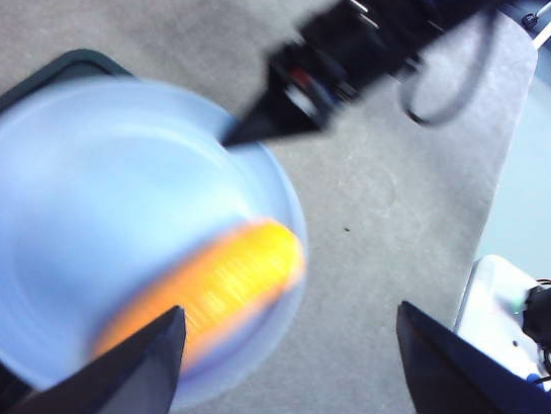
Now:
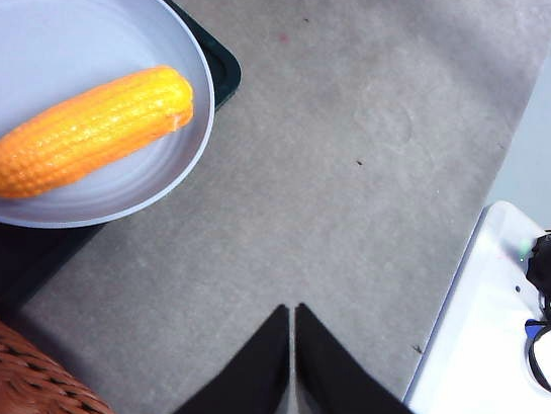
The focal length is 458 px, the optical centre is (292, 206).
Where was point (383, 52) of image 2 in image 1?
[362, 121]
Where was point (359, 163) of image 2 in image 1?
[346, 230]
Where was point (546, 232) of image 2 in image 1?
[538, 282]
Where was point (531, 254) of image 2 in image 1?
[525, 306]
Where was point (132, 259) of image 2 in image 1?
hidden
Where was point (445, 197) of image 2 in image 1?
[434, 256]
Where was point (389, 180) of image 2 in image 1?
[377, 244]
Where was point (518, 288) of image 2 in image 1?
[515, 343]
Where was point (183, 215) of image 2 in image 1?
hidden
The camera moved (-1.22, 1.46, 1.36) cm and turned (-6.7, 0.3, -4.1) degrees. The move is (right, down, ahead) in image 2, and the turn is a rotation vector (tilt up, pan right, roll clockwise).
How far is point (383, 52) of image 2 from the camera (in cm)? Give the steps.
Match in image 1: (362, 121)
Lens distortion: small
Corrected for the turn = (362, 121) rotated by (6.7, -0.3, 4.1) degrees = (370, 70)
Shift in y = 70 - 52 = 18 px
Pixels from centre = 70 - 206 = -136 px
Depth = (focal length * move down - pixels from centre * move ahead) / shift = (458 * 1.46 - (-136) * 1.36) / 18 = (668.68 - (-184.96)) / 18 = 853.64 / 18 = 47.4 cm
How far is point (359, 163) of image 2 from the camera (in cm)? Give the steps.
Match in image 1: (346, 230)
Lens distortion: small
Corrected for the turn = (346, 230) rotated by (6.7, -0.3, 4.1) degrees = (344, 180)
Shift in y = 180 - 163 = 17 px
Pixels from centre = 180 - 206 = -26 px
Depth = (focal length * move down - pixels from centre * move ahead) / shift = (458 * 1.46 - (-26) * 1.36) / 17 = (668.68 - (-35.36)) / 17 = 704.04 / 17 = 41.4 cm
